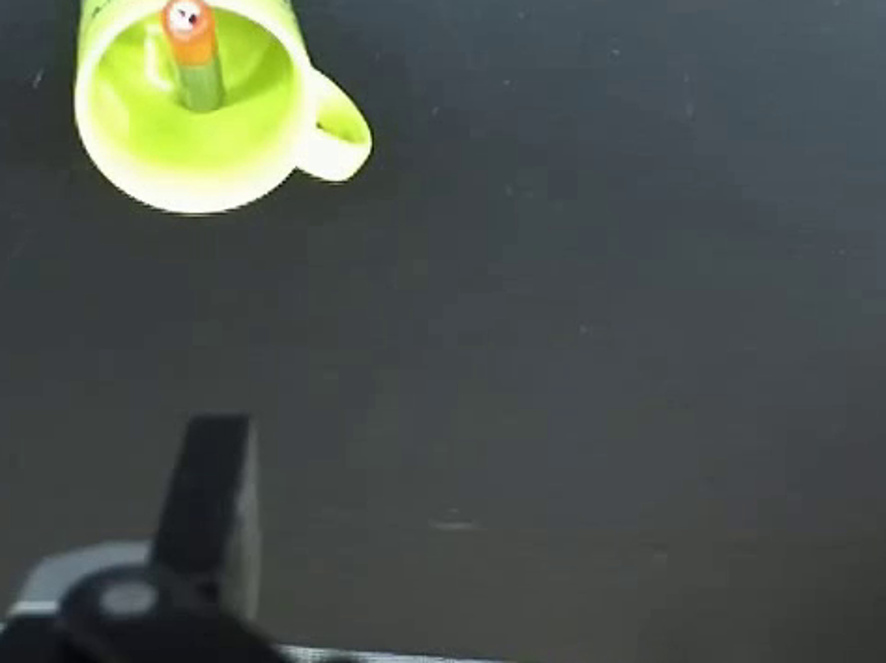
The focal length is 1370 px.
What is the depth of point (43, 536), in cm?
71.9
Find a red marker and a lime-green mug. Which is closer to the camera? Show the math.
Red marker: at (189, 21), depth ≈ 45.3 cm
Lime-green mug: at (189, 161), depth ≈ 53.6 cm
Comparison: 45.3 < 53.6
Closer to the camera: red marker
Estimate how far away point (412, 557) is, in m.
0.769
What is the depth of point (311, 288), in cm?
65.8
